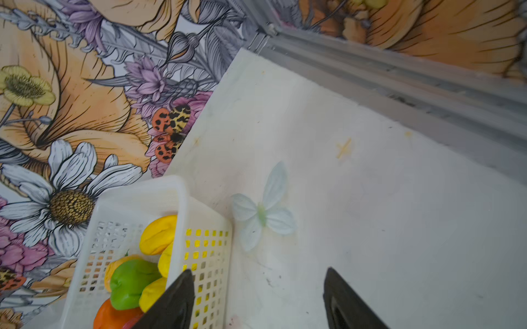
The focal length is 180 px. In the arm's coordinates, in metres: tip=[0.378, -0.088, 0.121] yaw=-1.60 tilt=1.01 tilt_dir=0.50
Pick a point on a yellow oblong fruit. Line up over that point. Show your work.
Yellow oblong fruit: at (163, 264)
Where the gripper would land: (329, 264)
Error right in the picture: about -0.211 m
Error up in the picture: about -0.006 m
Picture right, in the arm's axes = (cos(yaw), sin(yaw)) = (cos(-1.60), sin(-1.60)) = (-0.029, -1.000)
Picture up, in the arm's axes = (-sin(yaw), cos(yaw)) = (1.000, -0.029)
Move = error right * picture right + error up * picture up = -0.211 * (-0.029, -1.000) + (-0.006) * (1.000, -0.029) = (0.000, 0.211) m
New position = tip + move = (0.378, -0.088) + (0.000, 0.211) = (0.378, 0.123) m
Length of the move = sqrt(0.000^2 + 0.211^2) = 0.211 m
Lined up before moving (within 0.02 m)? 0.211 >= 0.02, so no
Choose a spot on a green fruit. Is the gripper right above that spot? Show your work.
Green fruit: at (136, 273)
Where the gripper would land: (329, 264)
Error right in the picture: about -0.286 m
Error up in the picture: about -0.021 m
Picture right, in the arm's axes = (cos(yaw), sin(yaw)) = (cos(-1.60), sin(-1.60)) = (-0.029, -1.000)
Picture up, in the arm's axes = (-sin(yaw), cos(yaw)) = (1.000, -0.029)
Move = error right * picture right + error up * picture up = -0.286 * (-0.029, -1.000) + (-0.021) * (1.000, -0.029) = (-0.013, 0.287) m
New position = tip + move = (0.378, -0.088) + (-0.013, 0.287) = (0.365, 0.199) m
Length of the move = sqrt((-0.013)^2 + 0.287^2) = 0.287 m
Lined up (within 0.02 m)? 0.287 >= 0.02, so no
